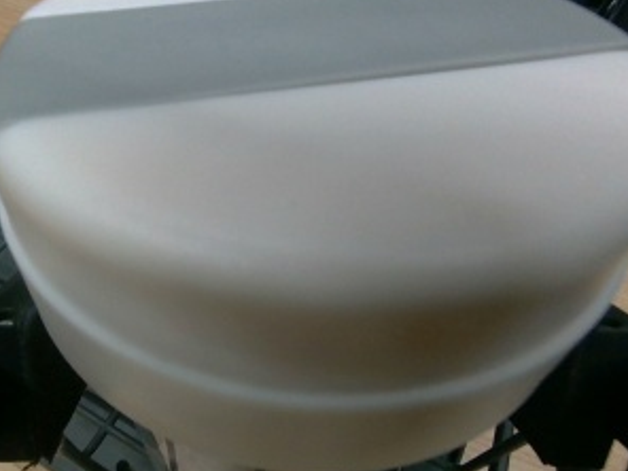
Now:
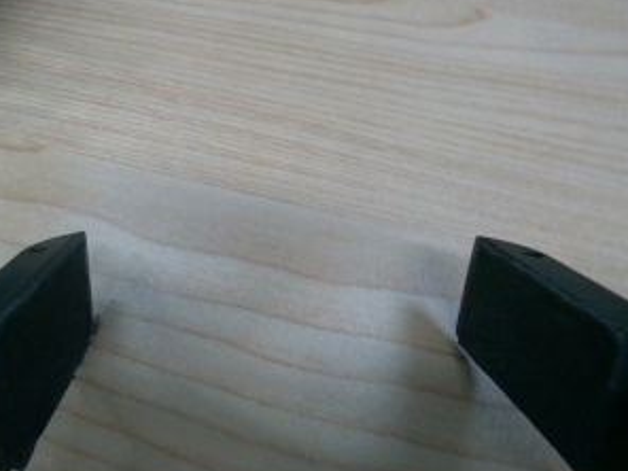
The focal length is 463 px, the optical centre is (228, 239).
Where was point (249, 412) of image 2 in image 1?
out of view
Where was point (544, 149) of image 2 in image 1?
out of view
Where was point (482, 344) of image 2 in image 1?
on the gripper
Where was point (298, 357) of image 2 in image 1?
out of view
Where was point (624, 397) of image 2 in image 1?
on the gripper
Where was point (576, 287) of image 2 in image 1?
on the gripper
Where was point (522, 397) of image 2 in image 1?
on the gripper
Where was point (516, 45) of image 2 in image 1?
out of view
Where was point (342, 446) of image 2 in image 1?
out of view
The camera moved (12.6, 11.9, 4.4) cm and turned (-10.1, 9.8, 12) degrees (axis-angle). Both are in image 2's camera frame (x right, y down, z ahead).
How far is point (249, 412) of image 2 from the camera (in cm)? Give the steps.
Same point in image 1: out of view, so can't triangulate
Depth ≈ 9.4 cm
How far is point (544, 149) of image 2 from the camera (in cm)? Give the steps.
Same point in image 1: out of view, so can't triangulate
Depth ≈ 12.8 cm
